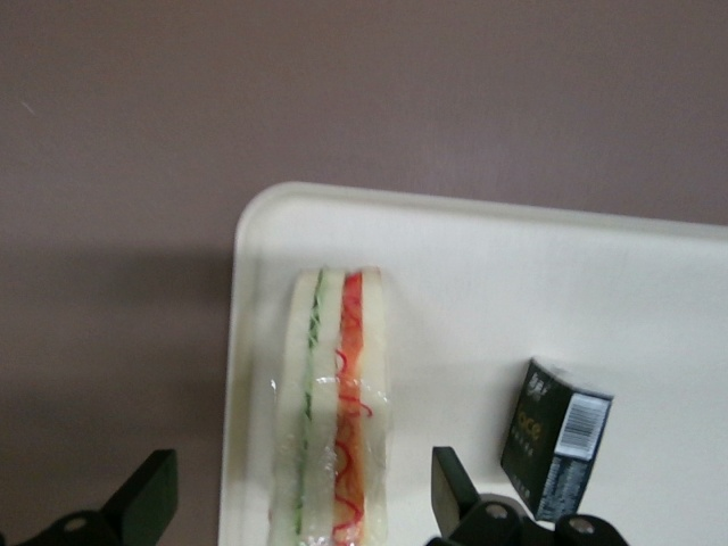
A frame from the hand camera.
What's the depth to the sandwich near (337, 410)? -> Maybe 0.199 m.
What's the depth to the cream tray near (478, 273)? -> Maybe 0.267 m.
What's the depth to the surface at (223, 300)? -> Maybe 0.261 m.
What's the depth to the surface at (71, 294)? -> Maybe 0.256 m.
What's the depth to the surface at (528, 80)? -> Maybe 0.257 m.
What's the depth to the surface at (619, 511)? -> Maybe 0.290 m.
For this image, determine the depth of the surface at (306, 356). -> Roughly 0.219 m from the viewpoint.
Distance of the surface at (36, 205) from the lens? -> Depth: 0.250 m.
